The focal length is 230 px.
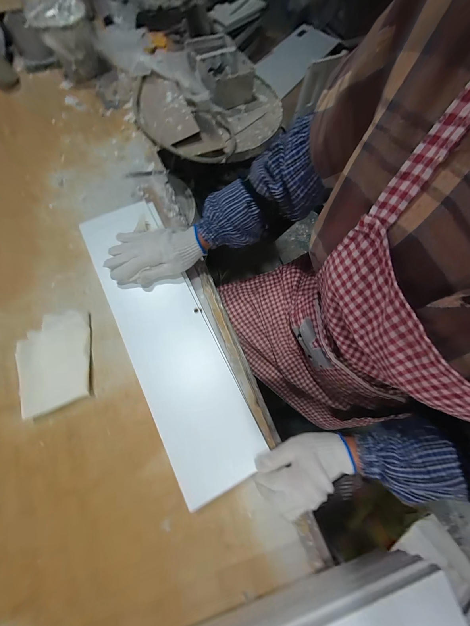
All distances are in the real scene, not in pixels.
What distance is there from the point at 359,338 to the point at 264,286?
0.280 metres

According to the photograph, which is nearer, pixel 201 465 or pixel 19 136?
pixel 201 465

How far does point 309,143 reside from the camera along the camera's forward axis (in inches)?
11.61

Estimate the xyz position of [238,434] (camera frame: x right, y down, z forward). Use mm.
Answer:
(6, 200, 379)

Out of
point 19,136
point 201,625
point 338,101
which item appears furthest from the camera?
point 19,136

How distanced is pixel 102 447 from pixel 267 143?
819 mm

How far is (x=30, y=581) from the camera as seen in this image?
1.047ft

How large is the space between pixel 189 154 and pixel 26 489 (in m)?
0.743

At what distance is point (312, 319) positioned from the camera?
0.409 metres

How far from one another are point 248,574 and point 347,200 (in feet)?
1.711

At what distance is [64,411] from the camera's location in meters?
0.380

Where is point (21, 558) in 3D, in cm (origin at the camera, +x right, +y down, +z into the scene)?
(-30.5, 35.0, 32.7)

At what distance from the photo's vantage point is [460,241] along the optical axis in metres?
0.164

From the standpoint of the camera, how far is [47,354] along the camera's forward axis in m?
0.387

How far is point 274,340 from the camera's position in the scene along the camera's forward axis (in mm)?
518

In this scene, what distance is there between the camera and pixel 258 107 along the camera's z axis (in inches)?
27.25

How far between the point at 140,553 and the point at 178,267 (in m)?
0.451

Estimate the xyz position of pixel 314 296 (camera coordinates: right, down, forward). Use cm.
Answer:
(14.4, -3.0, 41.6)

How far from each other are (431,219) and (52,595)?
62.7 cm

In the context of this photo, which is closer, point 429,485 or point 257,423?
point 429,485

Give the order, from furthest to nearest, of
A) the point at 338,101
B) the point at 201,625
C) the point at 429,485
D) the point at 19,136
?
the point at 19,136 > the point at 201,625 > the point at 429,485 > the point at 338,101

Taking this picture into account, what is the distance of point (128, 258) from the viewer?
0.422 m

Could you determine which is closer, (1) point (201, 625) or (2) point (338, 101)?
(2) point (338, 101)
